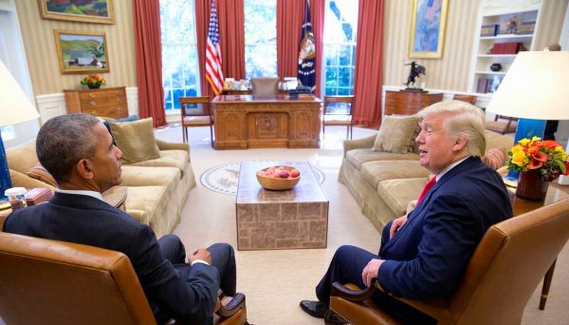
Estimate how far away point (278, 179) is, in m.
2.88
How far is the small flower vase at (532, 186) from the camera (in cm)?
201.4
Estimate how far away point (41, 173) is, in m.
2.42
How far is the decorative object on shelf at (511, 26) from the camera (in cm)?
541.0
